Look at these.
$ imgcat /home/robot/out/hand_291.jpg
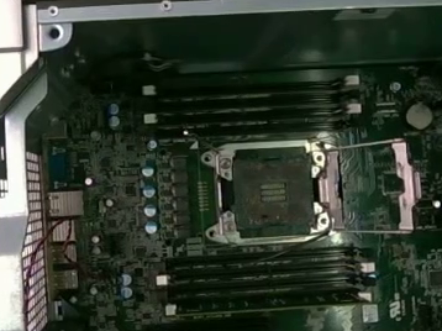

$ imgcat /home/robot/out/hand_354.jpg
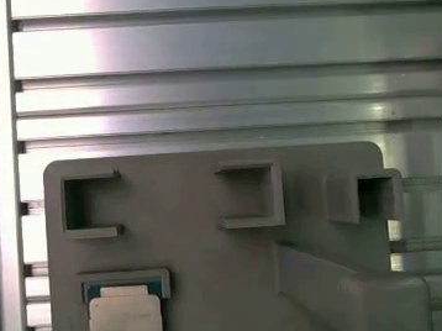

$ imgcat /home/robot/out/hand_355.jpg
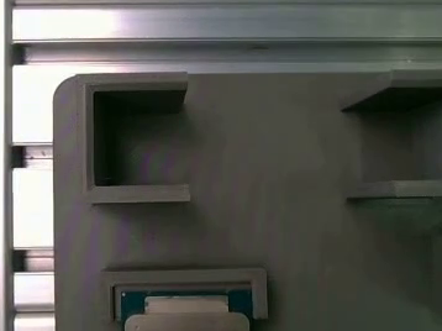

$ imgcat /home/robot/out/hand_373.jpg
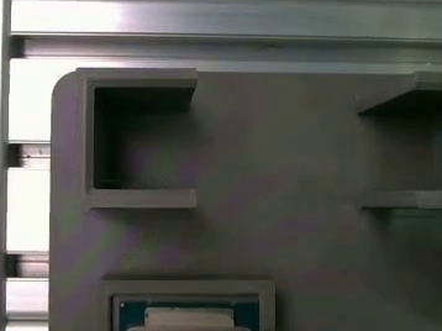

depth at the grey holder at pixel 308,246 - 17.6 centimetres
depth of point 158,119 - 17.2 centimetres
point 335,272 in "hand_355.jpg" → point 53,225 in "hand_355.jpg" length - 10.6 centimetres
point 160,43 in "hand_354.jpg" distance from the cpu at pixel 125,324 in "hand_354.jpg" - 17.8 centimetres
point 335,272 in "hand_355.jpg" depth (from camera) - 18.7 centimetres
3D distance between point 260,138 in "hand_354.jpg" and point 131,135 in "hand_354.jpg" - 8.5 centimetres
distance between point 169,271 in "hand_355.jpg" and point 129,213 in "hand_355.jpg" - 2.7 centimetres
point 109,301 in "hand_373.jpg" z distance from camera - 15.3 centimetres
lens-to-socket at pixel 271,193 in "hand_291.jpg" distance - 36.9 centimetres
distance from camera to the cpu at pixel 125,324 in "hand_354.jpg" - 28.4 centimetres
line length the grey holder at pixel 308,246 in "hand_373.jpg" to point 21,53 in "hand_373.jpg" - 12.6 centimetres
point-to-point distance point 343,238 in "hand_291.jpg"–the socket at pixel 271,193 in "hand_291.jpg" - 6.4 centimetres
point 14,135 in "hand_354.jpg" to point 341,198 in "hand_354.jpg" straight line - 20.7 centimetres
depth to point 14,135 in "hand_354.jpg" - 30.3 centimetres
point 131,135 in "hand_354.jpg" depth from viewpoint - 31.5 centimetres
